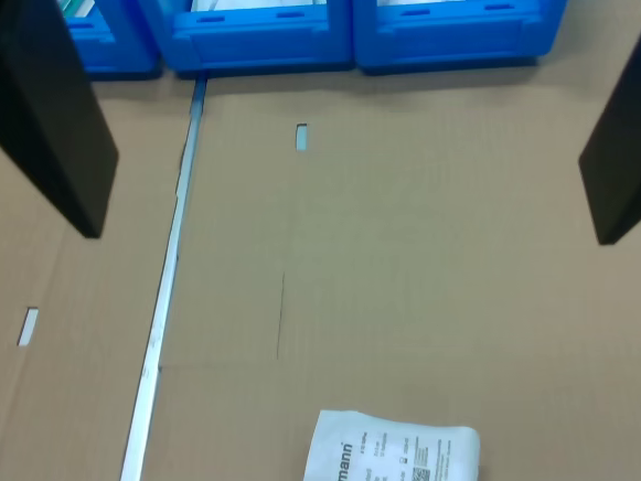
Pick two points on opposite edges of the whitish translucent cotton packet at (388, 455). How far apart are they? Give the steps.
Physical span ~ 8.6 cm
Edge pixels: (309, 455), (479, 455)
Span in pixels = 479 - 309 = 170 px
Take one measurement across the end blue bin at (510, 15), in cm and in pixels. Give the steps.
Physical span ~ 14.6 cm
Edge pixels: (354, 21), (559, 21)
Span in pixels = 559 - 354 = 205 px
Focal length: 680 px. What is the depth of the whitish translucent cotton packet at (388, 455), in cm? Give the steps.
Distance from the camera = focal length * physical span / span in pixels = 680 * 8.6 / 170 = 34.4 cm
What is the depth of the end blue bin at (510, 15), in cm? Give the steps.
Distance from the camera = focal length * physical span / span in pixels = 680 * 14.6 / 205 = 48.4 cm
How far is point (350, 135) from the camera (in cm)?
51.4
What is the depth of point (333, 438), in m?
0.35
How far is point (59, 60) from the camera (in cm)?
9.9
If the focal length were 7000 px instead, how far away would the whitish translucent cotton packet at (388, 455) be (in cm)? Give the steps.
Distance from the camera = focal length * physical span / span in pixels = 7000 * 8.6 / 170 = 354.1 cm
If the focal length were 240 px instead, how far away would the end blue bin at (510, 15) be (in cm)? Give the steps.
Distance from the camera = focal length * physical span / span in pixels = 240 * 14.6 / 205 = 17.1 cm
